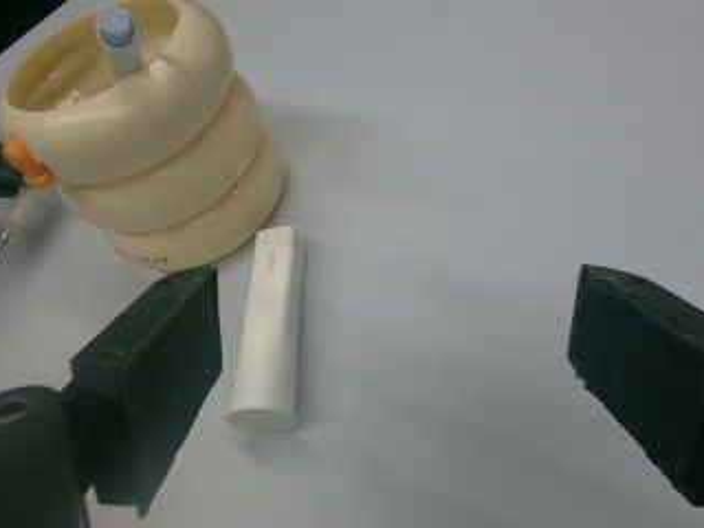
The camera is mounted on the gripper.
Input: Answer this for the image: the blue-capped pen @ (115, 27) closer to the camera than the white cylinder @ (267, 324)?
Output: Yes
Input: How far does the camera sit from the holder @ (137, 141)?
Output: About 17.7 centimeters.
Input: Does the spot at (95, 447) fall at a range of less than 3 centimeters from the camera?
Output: No
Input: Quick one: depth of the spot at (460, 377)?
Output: Approximately 18.2 centimeters.
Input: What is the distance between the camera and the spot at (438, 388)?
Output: That's 18.2 centimeters.
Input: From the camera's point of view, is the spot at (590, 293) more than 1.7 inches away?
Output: Yes
